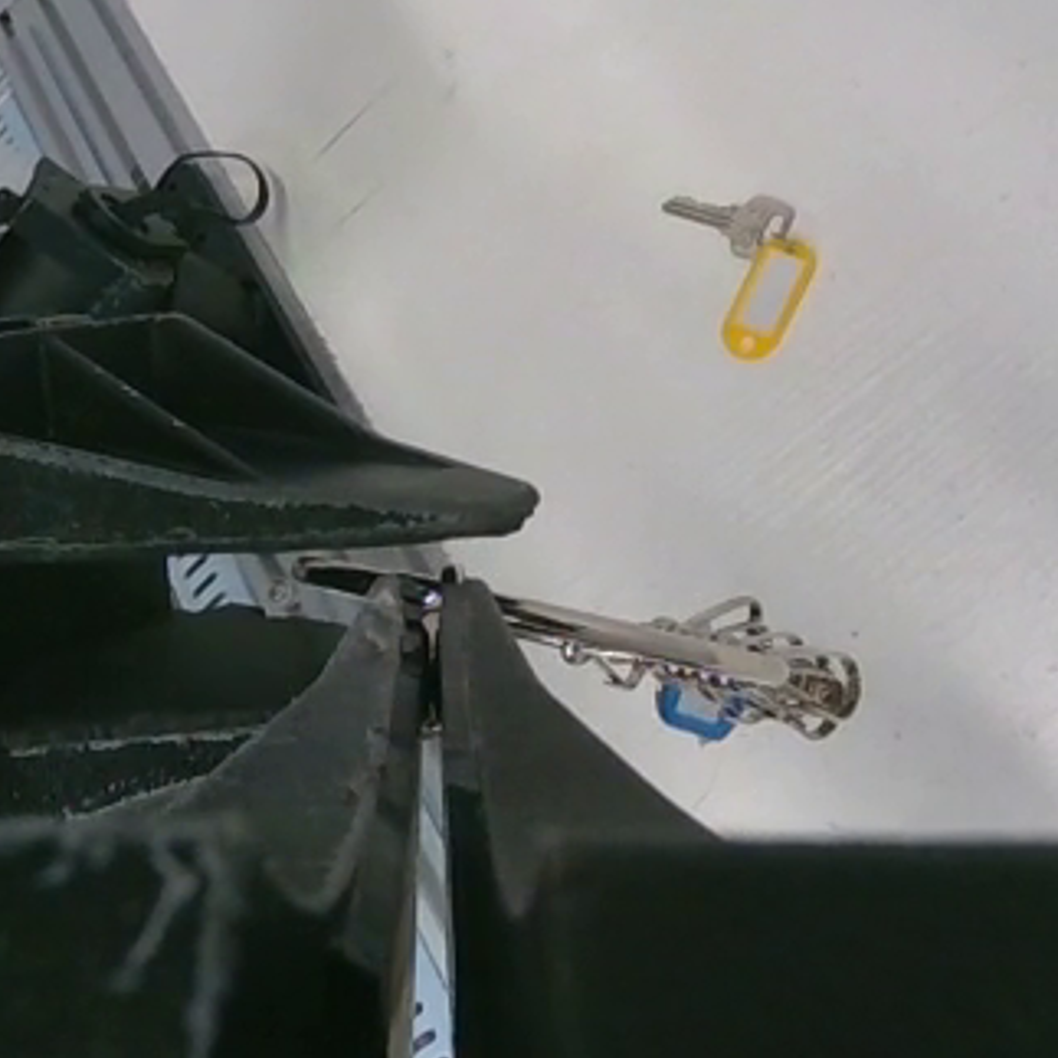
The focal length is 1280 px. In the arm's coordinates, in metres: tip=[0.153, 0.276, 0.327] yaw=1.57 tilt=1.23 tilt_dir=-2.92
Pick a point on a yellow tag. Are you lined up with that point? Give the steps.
Yellow tag: pixel (758, 286)
Where the gripper would land if it went straight down: (944, 742)
Gap right in the image ≈ -0.050 m
Gap up in the image ≈ 0.168 m
Image right, in the arm's axes = (cos(yaw), sin(yaw)) = (cos(1.57), sin(1.57)) = (0.001, 1.000)
Image up, in the arm's axes = (-sin(yaw), cos(yaw)) = (-1.000, 0.001)
Move = gap right × image right + gap up × image up = -0.050 × (0.001, 1.000) + 0.168 × (-1.000, 0.001) = (-0.168, -0.050) m
Goal = tip + move = (0.153, 0.276) + (-0.168, -0.050) = (-0.015, 0.226) m
Length of the move = √((-0.168)² + (-0.050)²) = 0.175 m
Lined up (within 0.02 m)? 0.175 ≥ 0.02, so no
